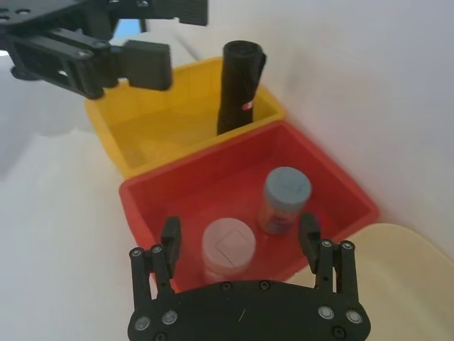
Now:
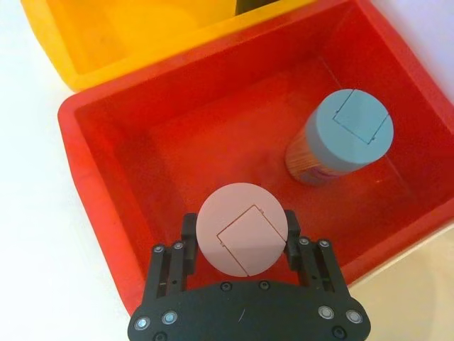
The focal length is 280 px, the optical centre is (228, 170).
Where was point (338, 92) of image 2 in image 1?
[277, 169]
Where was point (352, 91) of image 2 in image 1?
[285, 167]
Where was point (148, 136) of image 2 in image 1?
[164, 210]
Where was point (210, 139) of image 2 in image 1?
[206, 210]
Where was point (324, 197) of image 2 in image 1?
[286, 241]
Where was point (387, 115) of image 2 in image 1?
[305, 178]
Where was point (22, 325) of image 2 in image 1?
out of view
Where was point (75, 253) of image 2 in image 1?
[112, 293]
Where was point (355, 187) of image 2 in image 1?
hidden
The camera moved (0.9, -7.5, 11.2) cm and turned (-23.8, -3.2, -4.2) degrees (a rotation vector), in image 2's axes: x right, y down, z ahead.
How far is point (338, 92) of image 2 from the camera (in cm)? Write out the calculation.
Same point in image 1: (277, 169)
Lens distortion: small
Without the rotation = (277, 169) rotated by (23.8, 3.2, 4.2) degrees = (303, 49)
Disparity in y = 49 − 92 = -43 px
Pixels from centre = 49 − 170 = -121 px
Depth = (focal length × move down − pixels from centre × move ahead) ÷ disparity = (280 × (-7.5) − (-121) × 11.2) ÷ (-43) = (-2100 − (-1355.2)) ÷ (-43) = -744.8 ÷ (-43) = 17.3 cm
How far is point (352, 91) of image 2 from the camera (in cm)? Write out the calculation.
Same point in image 1: (285, 167)
Lens distortion: small
Without the rotation = (285, 167) rotated by (23.8, 3.2, 4.2) degrees = (313, 48)
Disparity in y = 48 − 91 = -43 px
Pixels from centre = 48 − 170 = -122 px
Depth = (focal length × move down − pixels from centre × move ahead) ÷ disparity = (280 × (-7.5) − (-122) × 11.2) ÷ (-43) = (-2100 − (-1366.4)) ÷ (-43) = -733.6 ÷ (-43) = 17.1 cm
